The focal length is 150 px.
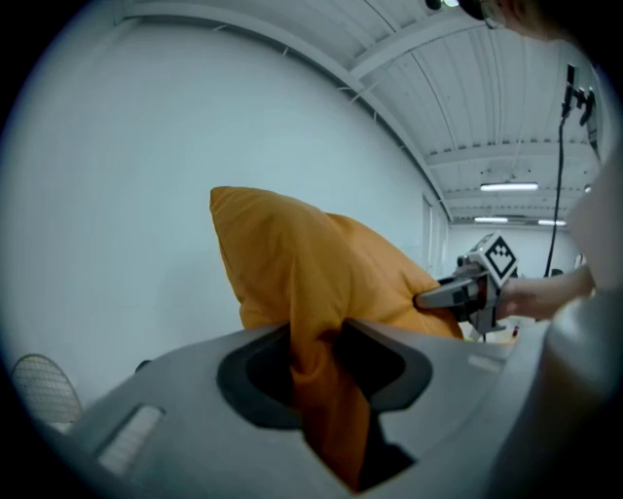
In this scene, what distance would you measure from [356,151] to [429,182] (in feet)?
9.746

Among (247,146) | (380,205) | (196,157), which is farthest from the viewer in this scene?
(380,205)

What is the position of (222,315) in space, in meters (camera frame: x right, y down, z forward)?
(-0.528, 0.372, 0.699)

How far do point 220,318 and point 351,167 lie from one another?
152.4cm

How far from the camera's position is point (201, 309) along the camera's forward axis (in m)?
0.627

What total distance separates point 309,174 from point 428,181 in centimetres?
350.5

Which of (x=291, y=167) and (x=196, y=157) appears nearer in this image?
(x=196, y=157)

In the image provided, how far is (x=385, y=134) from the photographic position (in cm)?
161.6

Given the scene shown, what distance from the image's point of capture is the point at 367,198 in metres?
1.389

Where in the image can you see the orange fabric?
(321,389)

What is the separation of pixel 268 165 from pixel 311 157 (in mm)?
342

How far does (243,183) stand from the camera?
2.386ft

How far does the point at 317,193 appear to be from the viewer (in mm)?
1029

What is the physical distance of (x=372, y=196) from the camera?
4.724ft

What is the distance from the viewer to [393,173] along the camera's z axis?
5.699 feet

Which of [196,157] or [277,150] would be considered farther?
[277,150]

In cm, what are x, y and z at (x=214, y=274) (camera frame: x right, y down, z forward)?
(-53.4, 13.3, 67.2)

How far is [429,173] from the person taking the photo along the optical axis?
7.638 ft
